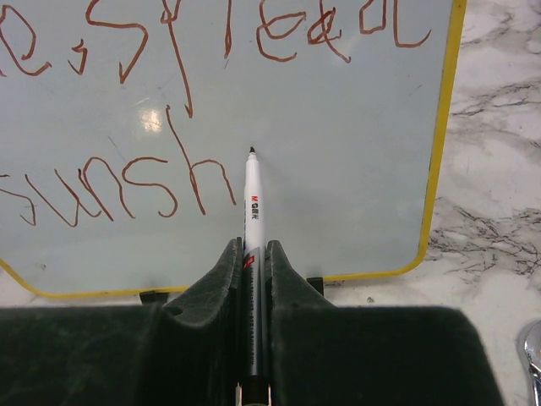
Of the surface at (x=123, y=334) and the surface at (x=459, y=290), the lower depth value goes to the surface at (x=123, y=334).
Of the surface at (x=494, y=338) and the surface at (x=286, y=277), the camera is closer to the surface at (x=286, y=277).
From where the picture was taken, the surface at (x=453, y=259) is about 280 mm away.
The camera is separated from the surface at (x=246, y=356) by 92 mm.
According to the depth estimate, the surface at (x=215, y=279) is 100 mm from the camera.
